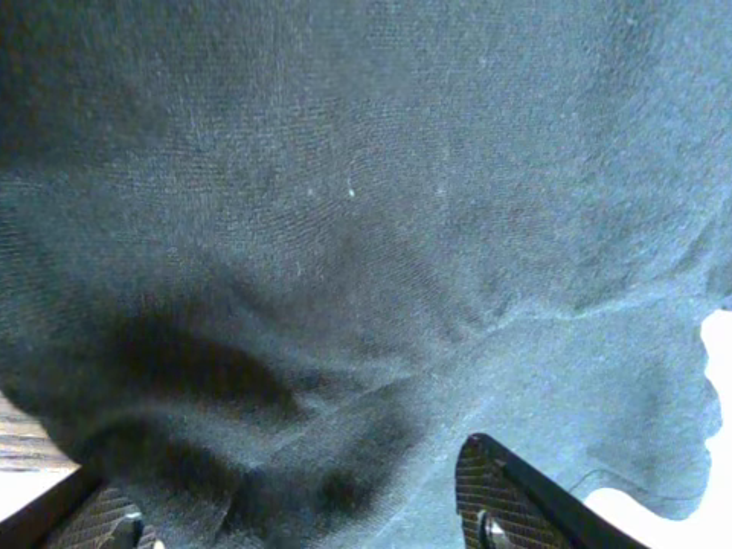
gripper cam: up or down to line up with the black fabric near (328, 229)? up
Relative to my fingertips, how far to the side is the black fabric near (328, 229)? right by 4mm
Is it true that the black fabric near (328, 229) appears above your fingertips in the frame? yes
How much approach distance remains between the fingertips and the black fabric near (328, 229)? 20mm
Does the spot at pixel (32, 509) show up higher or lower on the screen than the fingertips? lower
